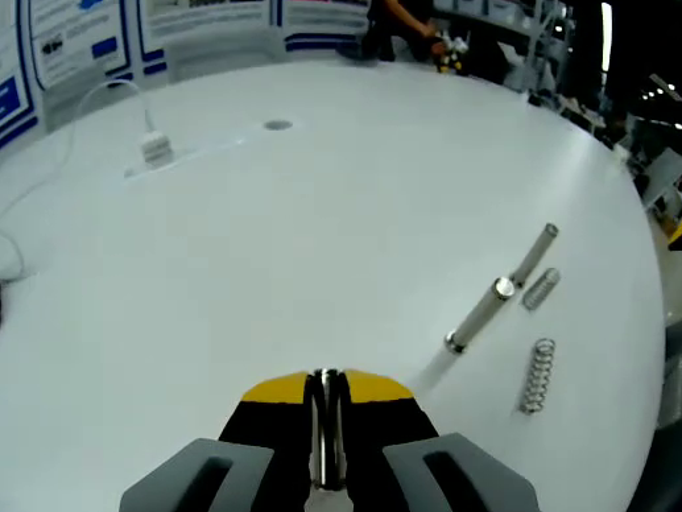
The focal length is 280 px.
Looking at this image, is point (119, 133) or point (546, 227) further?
point (119, 133)

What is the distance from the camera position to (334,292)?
0.178 meters

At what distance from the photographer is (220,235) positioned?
20.2 cm

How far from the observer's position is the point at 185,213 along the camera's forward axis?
21.6cm

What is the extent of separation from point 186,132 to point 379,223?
0.318 m

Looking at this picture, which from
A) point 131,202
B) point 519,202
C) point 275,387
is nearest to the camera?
point 275,387

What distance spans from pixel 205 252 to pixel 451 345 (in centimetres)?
17.9

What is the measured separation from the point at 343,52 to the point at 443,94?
399 mm

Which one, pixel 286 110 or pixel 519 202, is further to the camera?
pixel 286 110

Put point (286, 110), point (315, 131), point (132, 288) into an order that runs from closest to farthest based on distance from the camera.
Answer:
1. point (132, 288)
2. point (315, 131)
3. point (286, 110)

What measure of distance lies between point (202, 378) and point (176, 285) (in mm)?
70

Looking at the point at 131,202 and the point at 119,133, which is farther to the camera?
the point at 119,133

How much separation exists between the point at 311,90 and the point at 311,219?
43.4cm

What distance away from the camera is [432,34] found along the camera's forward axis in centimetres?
95.3

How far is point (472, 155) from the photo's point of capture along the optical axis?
35.6 centimetres

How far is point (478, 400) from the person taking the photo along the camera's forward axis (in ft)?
0.435

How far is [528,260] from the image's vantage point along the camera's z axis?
17.7 cm

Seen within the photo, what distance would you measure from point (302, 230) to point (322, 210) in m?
0.030

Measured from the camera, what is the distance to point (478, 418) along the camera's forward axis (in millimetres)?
125

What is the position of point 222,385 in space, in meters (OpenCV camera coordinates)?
(-0.061, 0.070, 0.127)

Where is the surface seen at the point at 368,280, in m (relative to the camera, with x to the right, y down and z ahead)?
(0.019, 0.016, 0.186)

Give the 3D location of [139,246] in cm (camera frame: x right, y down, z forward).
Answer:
(-16.2, -0.6, 18.4)

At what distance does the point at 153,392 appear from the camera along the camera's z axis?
11.5 cm
